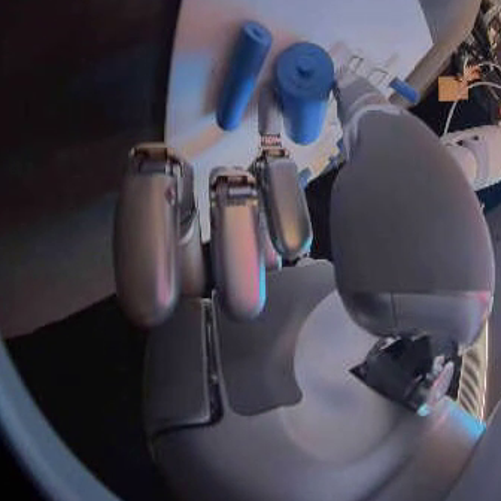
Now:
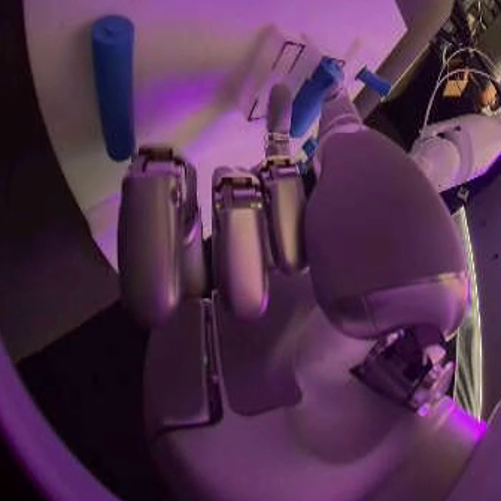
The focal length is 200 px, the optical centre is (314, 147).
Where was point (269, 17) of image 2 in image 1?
[341, 35]
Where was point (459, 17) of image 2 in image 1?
[481, 30]
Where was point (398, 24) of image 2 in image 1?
[427, 40]
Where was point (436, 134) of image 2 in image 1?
[455, 142]
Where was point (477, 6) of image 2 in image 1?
[499, 19]
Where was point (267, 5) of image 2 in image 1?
[342, 27]
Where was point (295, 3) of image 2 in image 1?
[359, 26]
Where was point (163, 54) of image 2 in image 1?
[271, 54]
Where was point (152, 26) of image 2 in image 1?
[271, 32]
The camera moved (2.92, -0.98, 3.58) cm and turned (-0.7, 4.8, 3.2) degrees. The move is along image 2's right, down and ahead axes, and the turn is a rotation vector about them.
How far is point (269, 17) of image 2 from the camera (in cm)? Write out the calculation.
In image 1: (341, 35)
Lens distortion: too large to triangulate
Estimated depth ≈ 9.9 cm
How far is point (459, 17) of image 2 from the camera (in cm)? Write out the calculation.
In image 1: (481, 30)
Lens distortion: too large to triangulate
Estimated depth ≈ 55.0 cm
